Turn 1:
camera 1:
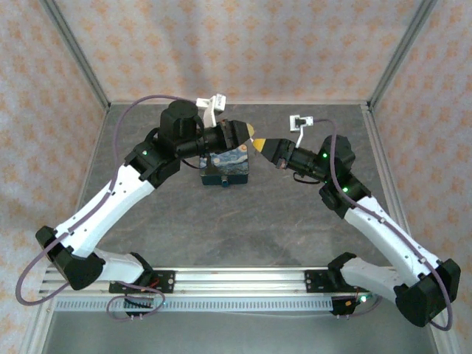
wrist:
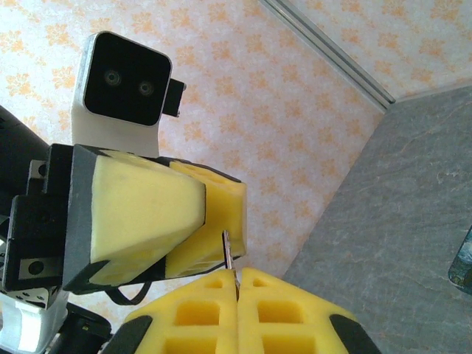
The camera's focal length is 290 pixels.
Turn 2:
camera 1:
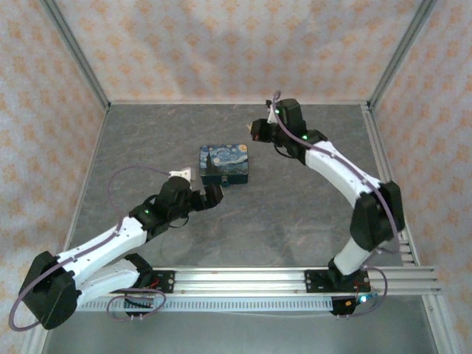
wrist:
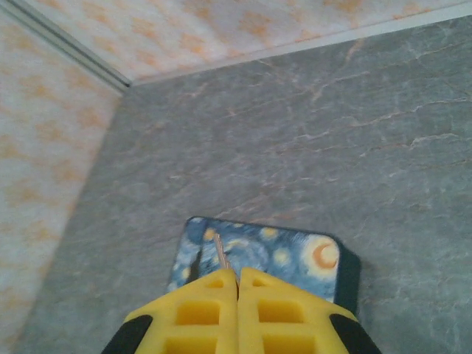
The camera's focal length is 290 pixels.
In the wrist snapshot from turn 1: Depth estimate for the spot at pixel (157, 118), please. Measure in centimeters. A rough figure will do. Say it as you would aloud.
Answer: Seventeen centimetres.
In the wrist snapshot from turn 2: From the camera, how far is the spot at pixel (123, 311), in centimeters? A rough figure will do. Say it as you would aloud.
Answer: Forty-three centimetres.
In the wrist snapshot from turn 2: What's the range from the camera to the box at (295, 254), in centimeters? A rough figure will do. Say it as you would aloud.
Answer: Twenty-four centimetres.
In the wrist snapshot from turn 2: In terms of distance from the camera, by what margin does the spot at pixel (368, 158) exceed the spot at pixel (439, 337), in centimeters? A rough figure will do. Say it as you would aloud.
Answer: Eight centimetres.
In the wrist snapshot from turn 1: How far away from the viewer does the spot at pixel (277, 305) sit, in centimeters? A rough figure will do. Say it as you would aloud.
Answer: Seven centimetres.
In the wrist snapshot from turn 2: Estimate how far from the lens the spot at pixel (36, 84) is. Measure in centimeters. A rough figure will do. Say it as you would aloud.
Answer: Sixty-one centimetres.
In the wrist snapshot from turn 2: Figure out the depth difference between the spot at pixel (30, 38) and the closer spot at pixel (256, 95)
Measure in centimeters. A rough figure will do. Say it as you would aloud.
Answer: Fifteen centimetres.
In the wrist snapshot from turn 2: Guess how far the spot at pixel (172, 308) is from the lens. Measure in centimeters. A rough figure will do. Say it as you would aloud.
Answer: Seven centimetres.
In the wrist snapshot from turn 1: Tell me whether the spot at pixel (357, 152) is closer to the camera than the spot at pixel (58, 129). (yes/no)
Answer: No.
